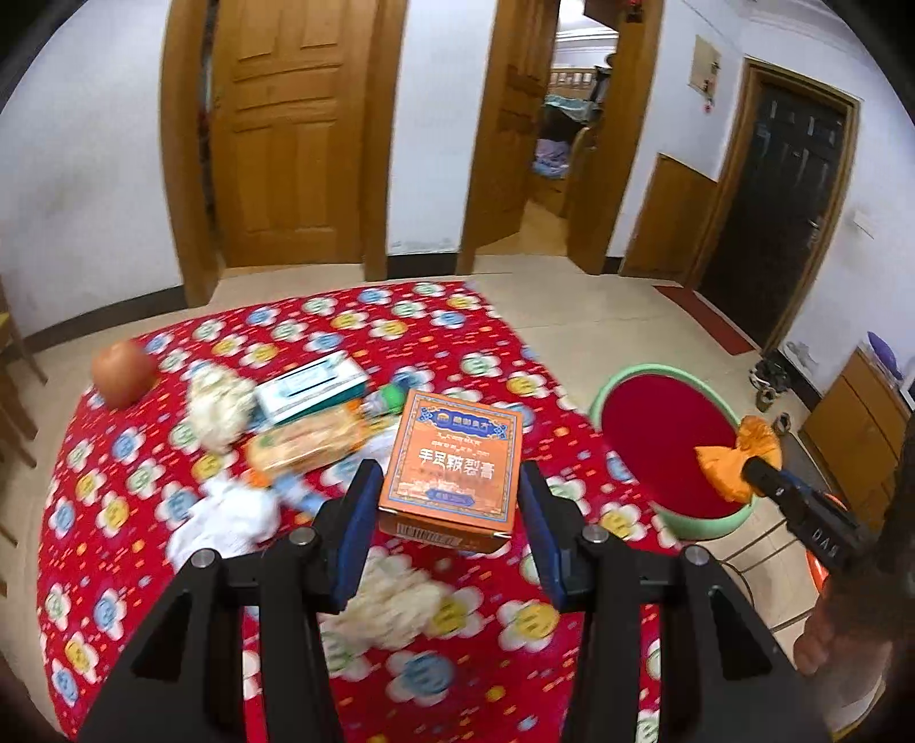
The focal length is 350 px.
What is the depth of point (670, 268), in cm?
217.5
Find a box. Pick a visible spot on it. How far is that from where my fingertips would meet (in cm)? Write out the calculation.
Where the fingertips would meet: pixel (452, 469), depth ≈ 13.1 cm
Box: pixel (449, 491), depth ≈ 10.7 cm
Forward = object depth − fingertip depth = 10.7 − 13.1 = -2.4 cm
Right of the fingertips ≈ -0.1 cm
Down from the fingertips ≈ 0.1 cm
Total distance = √(forward² + right² + down²) = √((-2.4)² + (-0.1)² + 0.1²) = 2.4 cm
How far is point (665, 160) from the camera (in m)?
1.511
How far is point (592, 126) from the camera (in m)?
2.377
